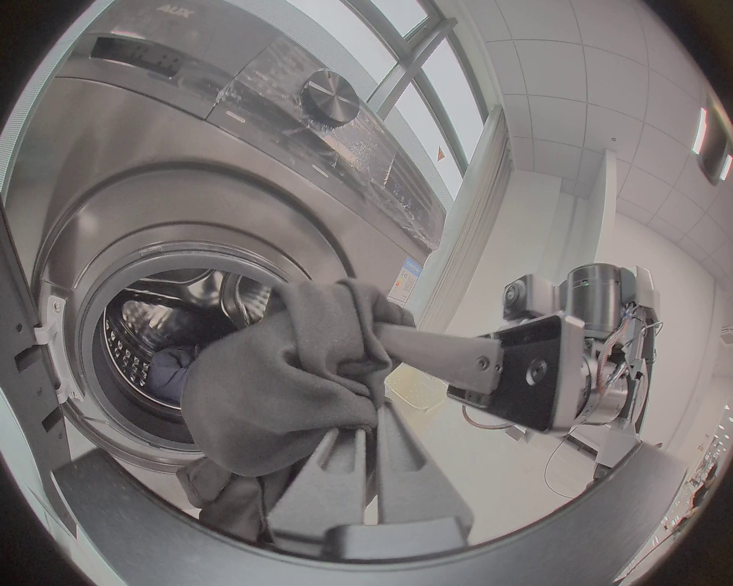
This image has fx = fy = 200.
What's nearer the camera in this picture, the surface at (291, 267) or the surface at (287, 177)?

the surface at (287, 177)

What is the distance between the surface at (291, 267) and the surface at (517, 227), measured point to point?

2.839 metres

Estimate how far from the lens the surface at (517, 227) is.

2.063 metres

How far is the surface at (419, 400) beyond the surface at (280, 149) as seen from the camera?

0.752 metres

